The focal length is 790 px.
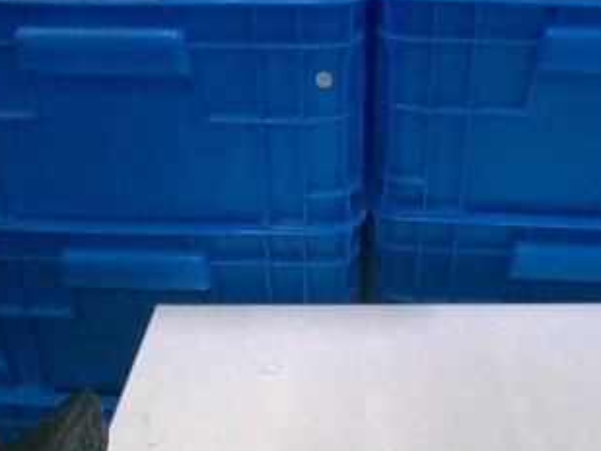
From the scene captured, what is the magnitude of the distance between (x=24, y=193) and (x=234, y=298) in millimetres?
157

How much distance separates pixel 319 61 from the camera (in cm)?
48.1

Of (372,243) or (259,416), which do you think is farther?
(372,243)

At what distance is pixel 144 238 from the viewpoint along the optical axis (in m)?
0.55

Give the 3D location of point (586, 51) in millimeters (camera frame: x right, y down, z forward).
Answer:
(176, -107, 475)

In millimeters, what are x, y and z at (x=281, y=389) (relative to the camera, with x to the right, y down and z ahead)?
(-12, 99, 475)

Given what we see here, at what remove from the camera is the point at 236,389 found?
1.565ft

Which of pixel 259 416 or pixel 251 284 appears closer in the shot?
pixel 259 416

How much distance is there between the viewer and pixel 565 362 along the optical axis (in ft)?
1.60

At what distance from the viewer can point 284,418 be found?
45.4 cm

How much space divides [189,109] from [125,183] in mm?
71

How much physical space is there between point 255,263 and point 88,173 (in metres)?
0.12

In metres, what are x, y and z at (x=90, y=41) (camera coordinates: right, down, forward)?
(-0.122, -0.107, 0.474)

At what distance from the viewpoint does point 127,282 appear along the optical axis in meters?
0.55

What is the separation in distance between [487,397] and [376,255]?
15.9cm

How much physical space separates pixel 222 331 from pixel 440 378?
0.15m

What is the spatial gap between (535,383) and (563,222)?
128 millimetres

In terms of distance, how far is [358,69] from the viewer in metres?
0.51

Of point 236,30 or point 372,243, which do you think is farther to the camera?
point 372,243

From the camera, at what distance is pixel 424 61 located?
0.51 m

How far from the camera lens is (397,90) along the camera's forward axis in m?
0.52
